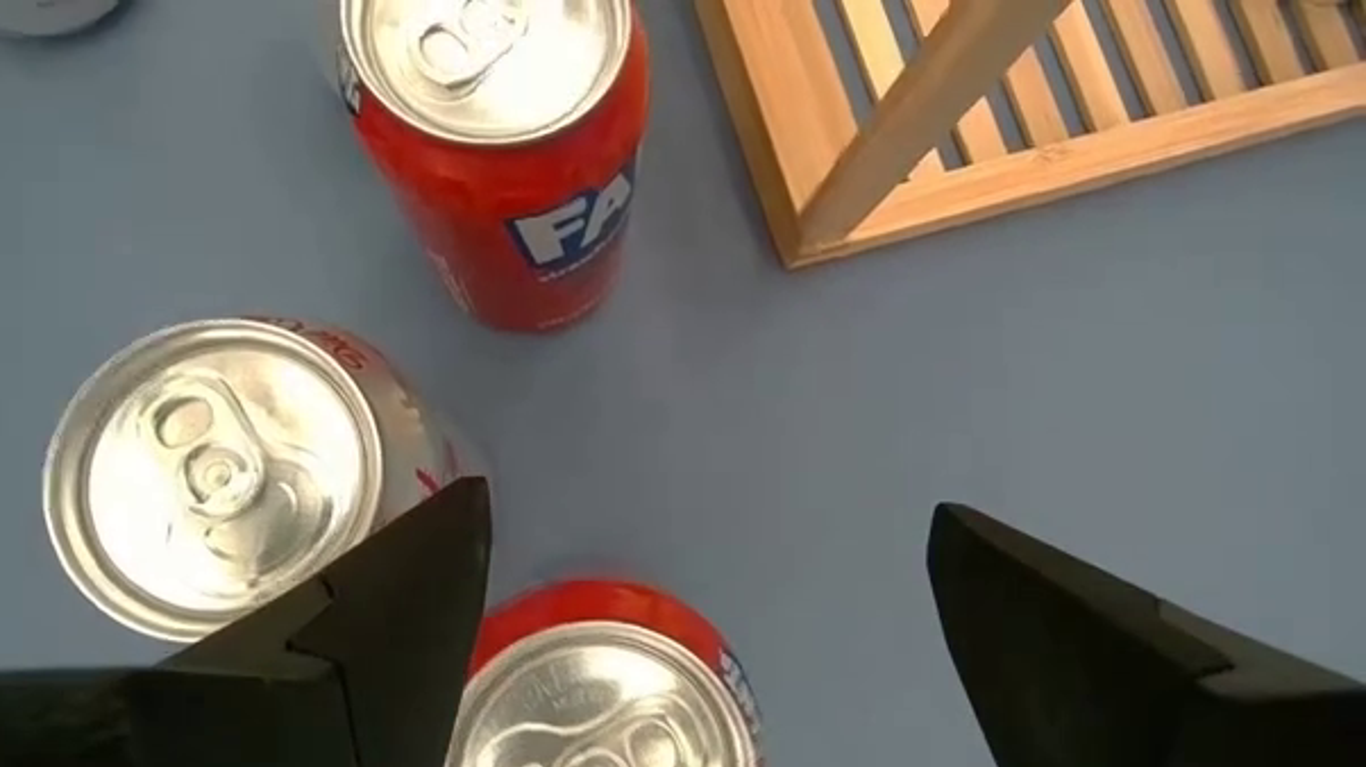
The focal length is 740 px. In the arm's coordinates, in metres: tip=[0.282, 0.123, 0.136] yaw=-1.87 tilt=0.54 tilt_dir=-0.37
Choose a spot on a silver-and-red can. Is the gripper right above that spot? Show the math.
Silver-and-red can: at (595, 715)
Where the gripper would land: (668, 539)
Gap right in the picture ≈ -0.019 m
Gap up in the picture ≈ -0.030 m
Picture right, in the arm's axes = (cos(yaw), sin(yaw)) = (cos(-1.87), sin(-1.87)) = (-0.295, -0.956)
Picture up, in the arm's axes = (-sin(yaw), cos(yaw)) = (0.956, -0.295)
Move = gap right * picture right + gap up * picture up = -0.019 * (-0.295, -0.956) + (-0.030) * (0.956, -0.295) = (-0.023, 0.027) m
Target = tip + move = (0.282, 0.123) + (-0.023, 0.027) = (0.259, 0.150) m
Length of the move = sqrt((-0.023)^2 + 0.027^2) = 0.035 m
Lined up (within 0.02 m)? 0.035 >= 0.02, so no
